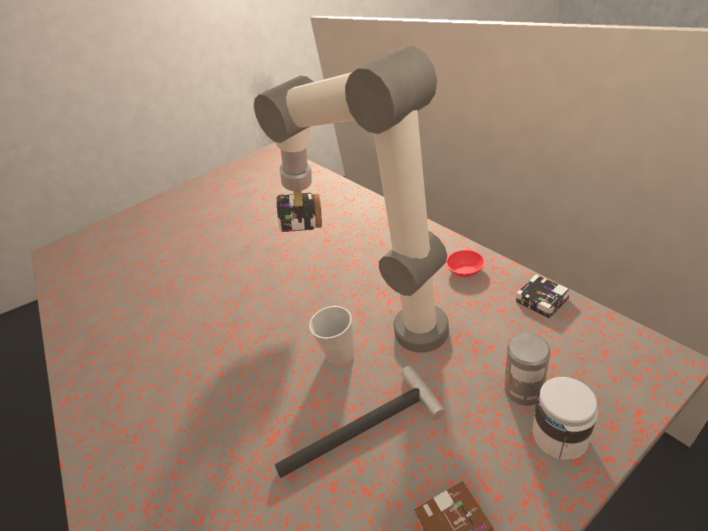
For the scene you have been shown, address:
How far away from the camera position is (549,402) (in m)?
0.616

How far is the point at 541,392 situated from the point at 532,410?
0.117 metres

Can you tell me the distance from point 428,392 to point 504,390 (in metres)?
0.137

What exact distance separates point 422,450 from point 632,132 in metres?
0.858

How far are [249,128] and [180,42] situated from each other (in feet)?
1.902

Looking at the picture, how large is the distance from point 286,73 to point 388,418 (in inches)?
93.16

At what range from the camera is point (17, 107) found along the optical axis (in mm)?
2098

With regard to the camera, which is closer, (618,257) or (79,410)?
(79,410)

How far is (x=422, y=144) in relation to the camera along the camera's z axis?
1.601 meters

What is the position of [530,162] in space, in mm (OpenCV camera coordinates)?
(522, -305, 1244)

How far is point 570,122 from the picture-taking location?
108.4 cm

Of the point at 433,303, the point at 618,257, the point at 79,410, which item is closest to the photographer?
the point at 433,303

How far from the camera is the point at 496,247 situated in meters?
1.557

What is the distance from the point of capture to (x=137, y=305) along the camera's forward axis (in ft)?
3.821

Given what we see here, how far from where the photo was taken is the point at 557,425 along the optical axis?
1.988 ft

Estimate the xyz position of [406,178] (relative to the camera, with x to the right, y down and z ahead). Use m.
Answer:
(0.080, -0.132, 0.637)

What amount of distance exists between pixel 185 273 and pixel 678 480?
157.5cm

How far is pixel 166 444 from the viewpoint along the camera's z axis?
810 millimetres

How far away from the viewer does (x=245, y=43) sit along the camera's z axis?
2.391m

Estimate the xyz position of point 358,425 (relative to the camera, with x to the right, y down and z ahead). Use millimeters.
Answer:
(9, 281, 740)

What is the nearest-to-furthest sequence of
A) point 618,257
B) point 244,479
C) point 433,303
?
point 244,479 → point 433,303 → point 618,257

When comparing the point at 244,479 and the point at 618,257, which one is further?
the point at 618,257

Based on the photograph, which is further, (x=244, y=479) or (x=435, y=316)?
(x=435, y=316)
